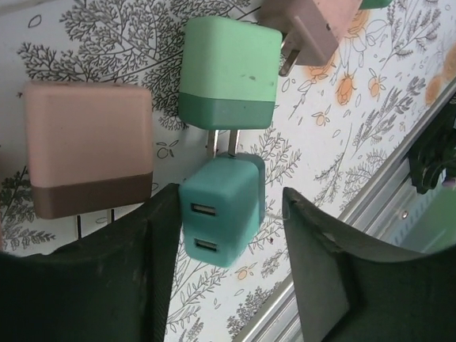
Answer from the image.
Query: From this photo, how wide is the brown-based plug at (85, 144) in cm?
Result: roughly 3.9 cm
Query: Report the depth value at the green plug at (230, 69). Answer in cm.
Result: roughly 12.6 cm
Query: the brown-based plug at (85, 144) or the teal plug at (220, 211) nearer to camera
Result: the brown-based plug
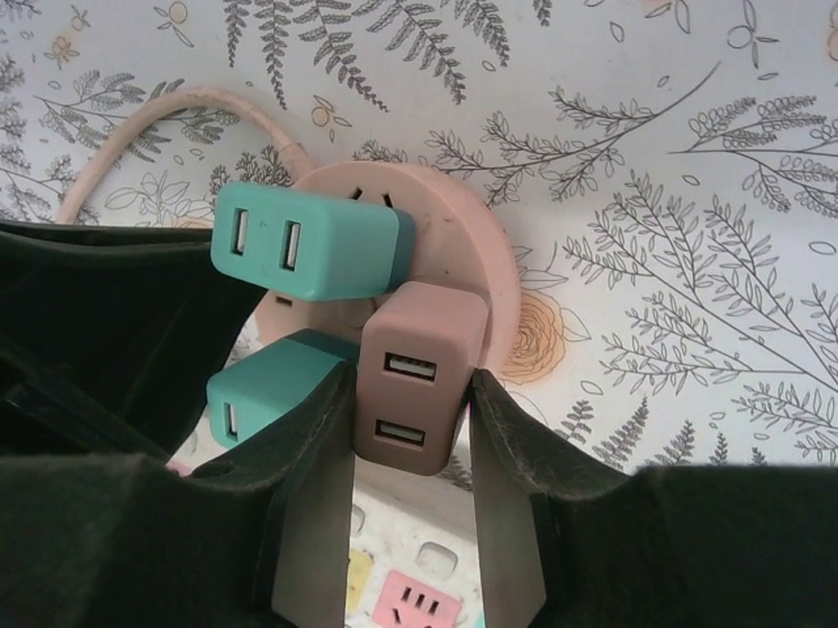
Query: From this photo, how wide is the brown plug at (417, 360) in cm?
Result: roughly 2.6 cm
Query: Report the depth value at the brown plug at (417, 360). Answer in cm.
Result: roughly 12.3 cm
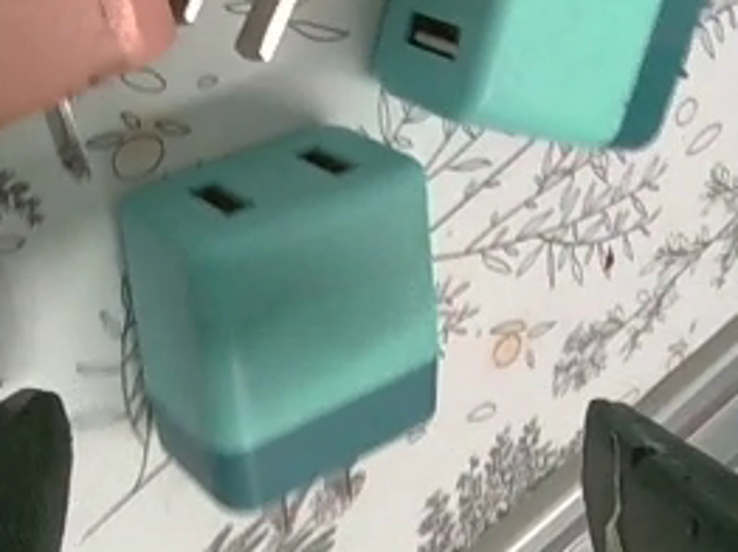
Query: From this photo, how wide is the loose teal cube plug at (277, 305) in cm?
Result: roughly 4.6 cm
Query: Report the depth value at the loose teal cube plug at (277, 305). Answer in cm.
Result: roughly 15.0 cm
